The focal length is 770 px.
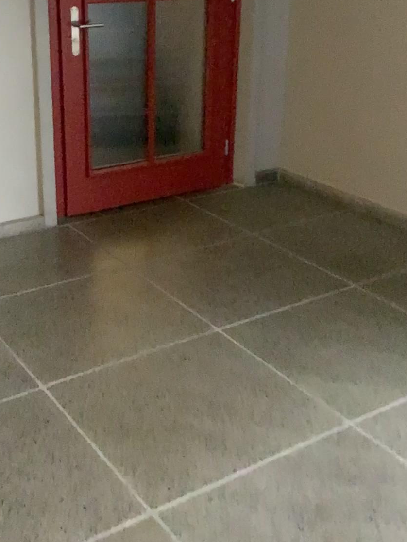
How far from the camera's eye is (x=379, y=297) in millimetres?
3252

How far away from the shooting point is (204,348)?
111 inches

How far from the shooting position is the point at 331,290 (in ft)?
10.8

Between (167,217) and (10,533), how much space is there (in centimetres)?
229

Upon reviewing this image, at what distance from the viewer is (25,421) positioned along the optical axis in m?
2.38

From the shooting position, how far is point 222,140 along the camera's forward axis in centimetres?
440

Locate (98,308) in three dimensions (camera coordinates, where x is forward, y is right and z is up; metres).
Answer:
(3.08, -0.42, -0.15)

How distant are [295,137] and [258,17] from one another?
727mm

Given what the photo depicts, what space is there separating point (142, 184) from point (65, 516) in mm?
2419

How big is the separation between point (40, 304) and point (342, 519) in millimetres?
1513

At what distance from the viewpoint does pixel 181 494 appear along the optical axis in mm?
2125

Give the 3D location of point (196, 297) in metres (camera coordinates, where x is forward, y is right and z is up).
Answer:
(3.20, -0.03, -0.11)

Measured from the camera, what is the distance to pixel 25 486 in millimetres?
2122

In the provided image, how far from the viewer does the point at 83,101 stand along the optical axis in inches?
151

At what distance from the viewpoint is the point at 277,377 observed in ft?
8.76

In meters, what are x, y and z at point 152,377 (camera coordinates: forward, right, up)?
(2.64, -0.17, -0.36)
